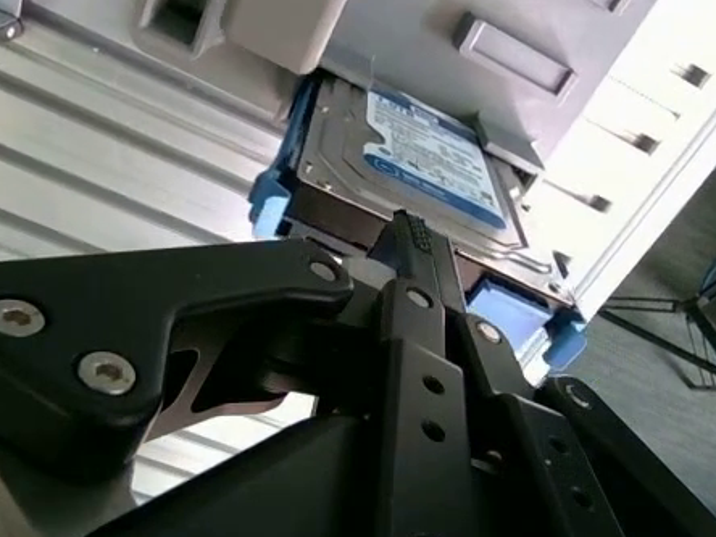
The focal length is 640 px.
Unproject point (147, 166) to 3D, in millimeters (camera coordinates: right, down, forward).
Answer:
(-115, -55, 352)

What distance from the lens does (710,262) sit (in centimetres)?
129.4

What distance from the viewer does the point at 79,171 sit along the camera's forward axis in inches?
13.95

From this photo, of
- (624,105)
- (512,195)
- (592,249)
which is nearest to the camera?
(512,195)

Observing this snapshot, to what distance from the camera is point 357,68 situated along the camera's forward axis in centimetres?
29.2

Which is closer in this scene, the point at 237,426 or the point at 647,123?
the point at 647,123

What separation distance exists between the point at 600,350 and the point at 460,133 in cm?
125.2

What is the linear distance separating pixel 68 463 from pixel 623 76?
32.4 centimetres

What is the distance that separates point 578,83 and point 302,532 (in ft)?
0.979

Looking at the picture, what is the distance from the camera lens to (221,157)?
34.9cm

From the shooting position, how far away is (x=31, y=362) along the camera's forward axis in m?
0.070

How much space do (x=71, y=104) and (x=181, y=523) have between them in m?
0.322

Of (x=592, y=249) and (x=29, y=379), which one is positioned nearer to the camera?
(x=29, y=379)

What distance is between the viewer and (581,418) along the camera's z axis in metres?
0.108

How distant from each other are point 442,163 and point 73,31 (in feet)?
0.652

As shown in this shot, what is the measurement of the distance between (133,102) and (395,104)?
14.1cm

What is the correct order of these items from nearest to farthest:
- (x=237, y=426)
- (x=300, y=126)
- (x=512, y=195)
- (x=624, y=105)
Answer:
1. (x=300, y=126)
2. (x=512, y=195)
3. (x=624, y=105)
4. (x=237, y=426)

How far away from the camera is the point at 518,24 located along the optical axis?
11.89 inches

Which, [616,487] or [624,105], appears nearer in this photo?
[616,487]

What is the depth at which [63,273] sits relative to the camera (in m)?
0.085

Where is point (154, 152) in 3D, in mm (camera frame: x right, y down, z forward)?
(-110, -62, 348)

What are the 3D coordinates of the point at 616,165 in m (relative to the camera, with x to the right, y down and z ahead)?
(0.141, -0.056, 0.347)

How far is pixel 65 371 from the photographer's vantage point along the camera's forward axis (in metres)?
0.071
